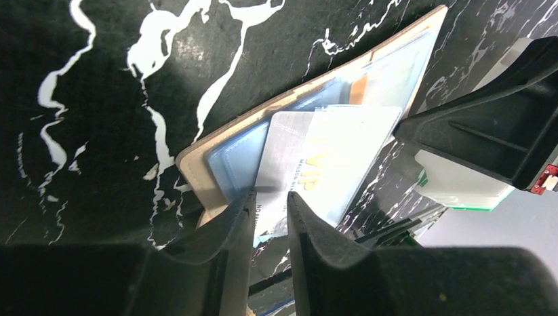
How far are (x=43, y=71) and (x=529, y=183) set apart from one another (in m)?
0.247

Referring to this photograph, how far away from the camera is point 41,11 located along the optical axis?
0.064 metres

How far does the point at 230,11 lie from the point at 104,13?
0.036 meters

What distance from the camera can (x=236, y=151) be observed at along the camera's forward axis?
4.95 inches

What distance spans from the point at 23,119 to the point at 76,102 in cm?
1.3

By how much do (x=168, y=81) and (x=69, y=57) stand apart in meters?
0.027

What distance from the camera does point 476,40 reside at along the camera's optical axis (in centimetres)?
22.0

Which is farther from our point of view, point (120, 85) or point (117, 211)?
point (117, 211)

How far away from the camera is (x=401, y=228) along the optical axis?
53.3cm

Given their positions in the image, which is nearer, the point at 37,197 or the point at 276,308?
the point at 37,197

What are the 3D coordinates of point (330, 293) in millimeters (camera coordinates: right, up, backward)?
(9, -24, -51)

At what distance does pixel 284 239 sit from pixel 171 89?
0.552 feet

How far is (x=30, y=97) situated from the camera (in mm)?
73

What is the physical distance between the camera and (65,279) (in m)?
0.031

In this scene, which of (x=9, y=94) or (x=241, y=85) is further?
(x=241, y=85)

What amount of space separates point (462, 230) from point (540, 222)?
155mm

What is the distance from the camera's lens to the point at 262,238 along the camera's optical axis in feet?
0.621

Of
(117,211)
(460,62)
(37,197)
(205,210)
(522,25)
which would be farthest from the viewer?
(522,25)

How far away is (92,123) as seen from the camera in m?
0.087

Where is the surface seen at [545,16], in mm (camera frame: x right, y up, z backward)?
(254, 135, -282)

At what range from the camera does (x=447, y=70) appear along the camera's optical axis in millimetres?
222

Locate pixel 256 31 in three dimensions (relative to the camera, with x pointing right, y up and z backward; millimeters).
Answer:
(-8, 44, -102)

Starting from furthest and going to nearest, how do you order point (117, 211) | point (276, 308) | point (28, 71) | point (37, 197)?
point (276, 308) → point (117, 211) → point (37, 197) → point (28, 71)
